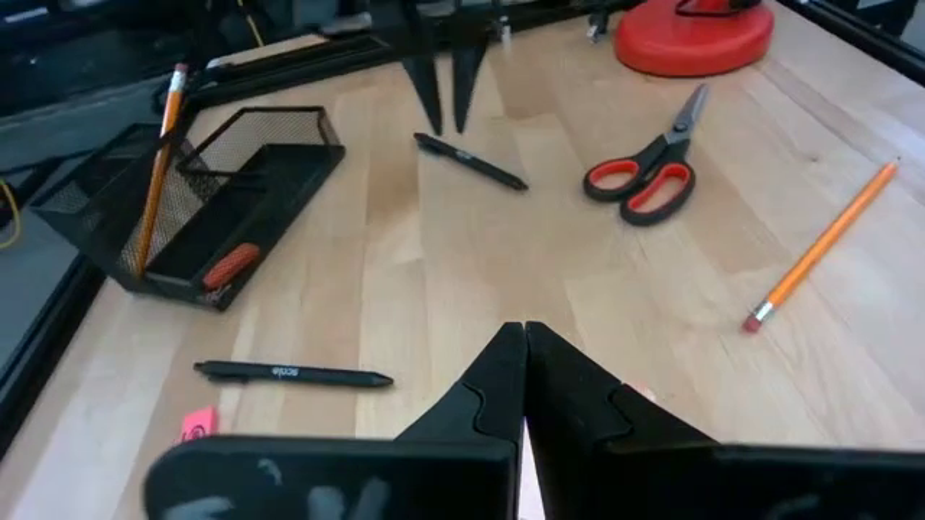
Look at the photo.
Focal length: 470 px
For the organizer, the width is 14 cm.
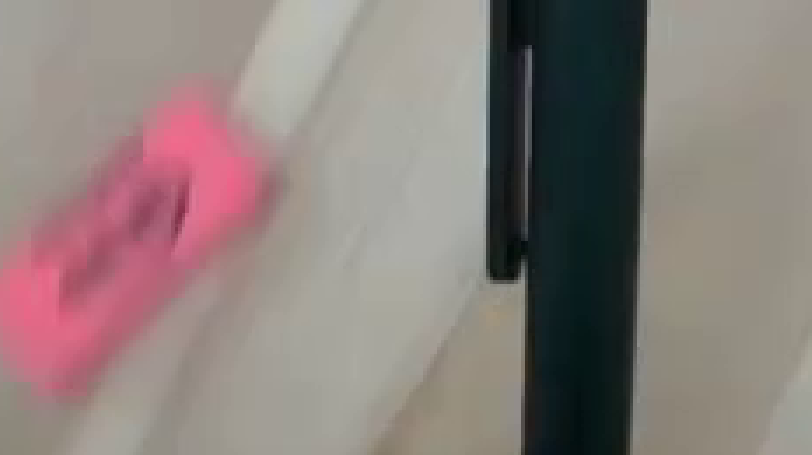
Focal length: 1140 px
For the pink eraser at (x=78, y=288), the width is 2 cm.
